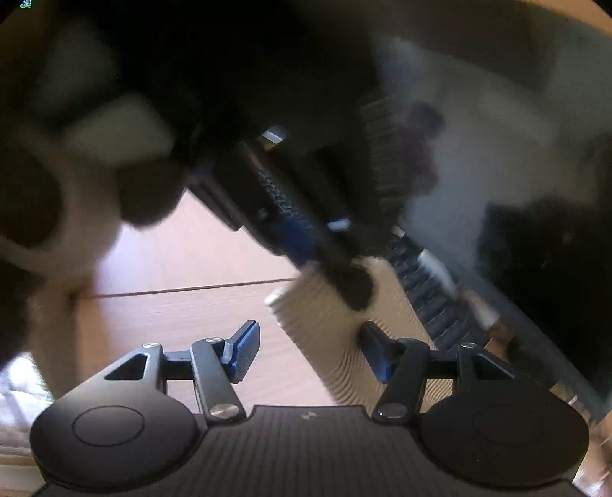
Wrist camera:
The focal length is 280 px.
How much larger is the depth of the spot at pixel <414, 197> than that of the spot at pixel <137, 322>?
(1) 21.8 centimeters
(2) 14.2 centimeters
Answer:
(2)
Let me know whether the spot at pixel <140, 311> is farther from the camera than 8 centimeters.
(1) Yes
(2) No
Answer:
(1)
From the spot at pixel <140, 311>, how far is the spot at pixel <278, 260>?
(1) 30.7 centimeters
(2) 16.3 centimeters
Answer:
(2)
